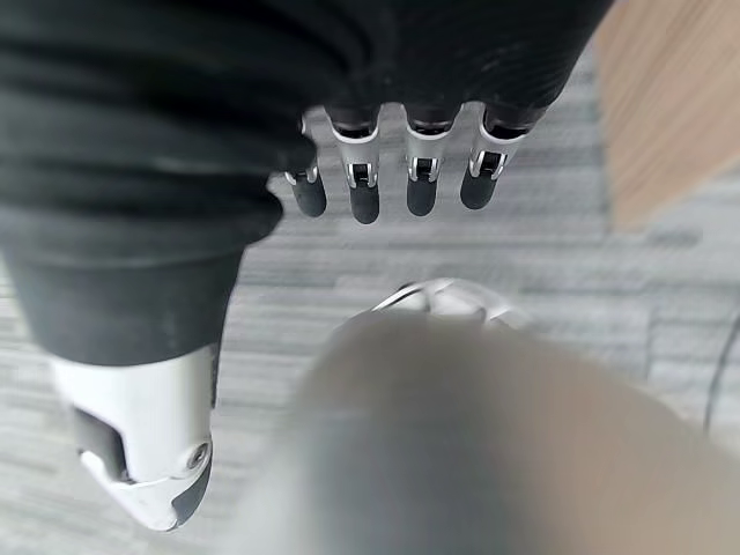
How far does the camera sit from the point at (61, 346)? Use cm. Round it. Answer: 6 cm
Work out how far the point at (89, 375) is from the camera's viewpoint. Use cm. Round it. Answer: 6 cm
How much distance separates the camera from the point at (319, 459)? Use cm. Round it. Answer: 10 cm
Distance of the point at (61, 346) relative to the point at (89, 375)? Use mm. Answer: 7 mm
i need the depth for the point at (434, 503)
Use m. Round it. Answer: 0.09 m
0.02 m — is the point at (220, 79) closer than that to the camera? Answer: no
